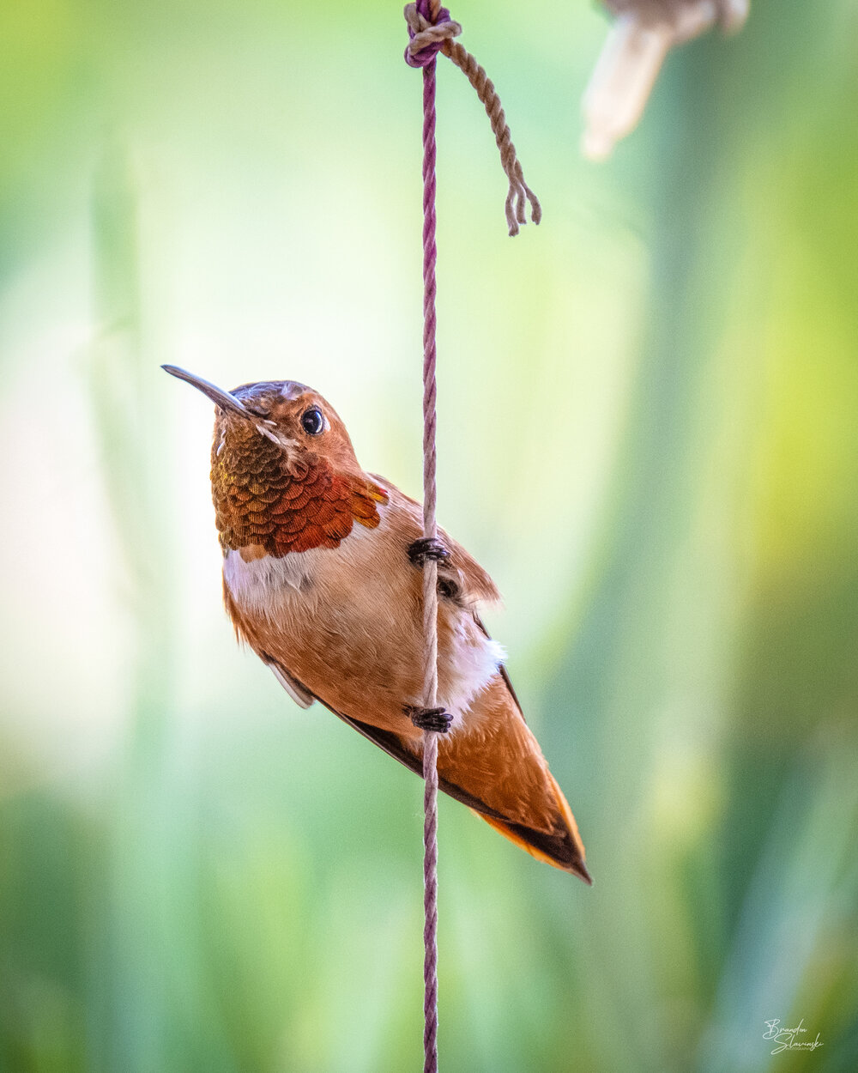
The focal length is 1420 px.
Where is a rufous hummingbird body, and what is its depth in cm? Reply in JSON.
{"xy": [370, 609], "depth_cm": 18.2}
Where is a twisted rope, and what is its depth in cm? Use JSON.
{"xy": [427, 548], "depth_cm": 18.2}
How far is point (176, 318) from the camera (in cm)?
25.6
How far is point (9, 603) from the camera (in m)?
0.252
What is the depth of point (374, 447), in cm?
26.4
